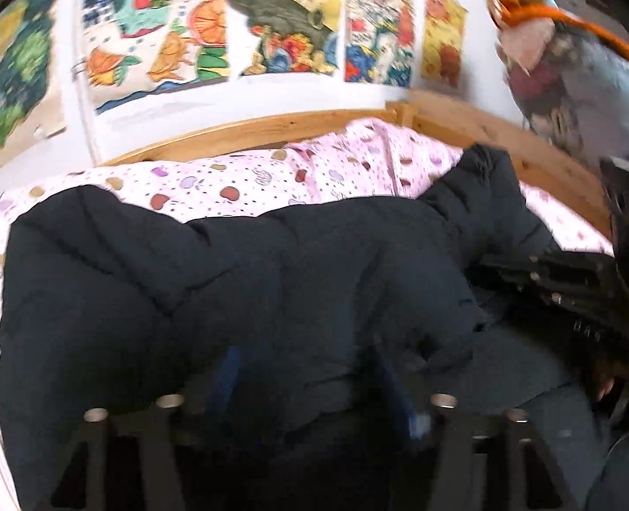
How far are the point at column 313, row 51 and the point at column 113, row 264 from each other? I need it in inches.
about 23.0 in
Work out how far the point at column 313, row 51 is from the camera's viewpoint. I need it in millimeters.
about 473 mm
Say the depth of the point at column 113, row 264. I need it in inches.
about 4.7 in
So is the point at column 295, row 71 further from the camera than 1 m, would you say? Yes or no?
no
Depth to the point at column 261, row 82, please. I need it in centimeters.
about 46.3 cm
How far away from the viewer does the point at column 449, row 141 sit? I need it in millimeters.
about 575 mm
